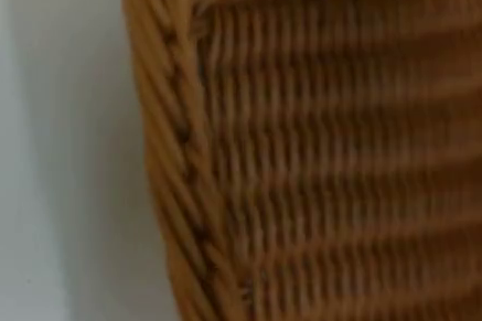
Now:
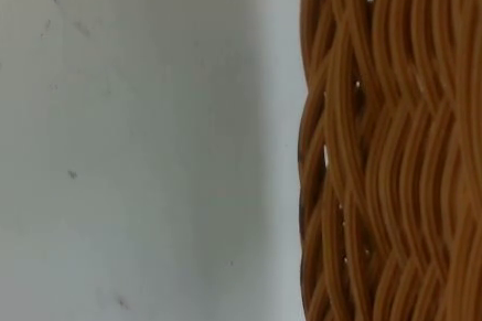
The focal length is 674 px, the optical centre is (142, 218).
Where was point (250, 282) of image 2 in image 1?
out of view
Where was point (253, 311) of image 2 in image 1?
out of view
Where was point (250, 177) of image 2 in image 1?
out of view
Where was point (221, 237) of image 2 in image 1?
out of view
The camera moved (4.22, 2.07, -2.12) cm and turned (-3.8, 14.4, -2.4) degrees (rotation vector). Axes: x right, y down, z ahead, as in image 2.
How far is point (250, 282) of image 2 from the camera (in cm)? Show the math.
Match in image 1: out of view, so can't triangulate
Depth by eye: about 33.4 cm
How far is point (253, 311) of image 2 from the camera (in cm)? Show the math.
Match in image 1: out of view, so can't triangulate
Depth by eye: about 33.5 cm
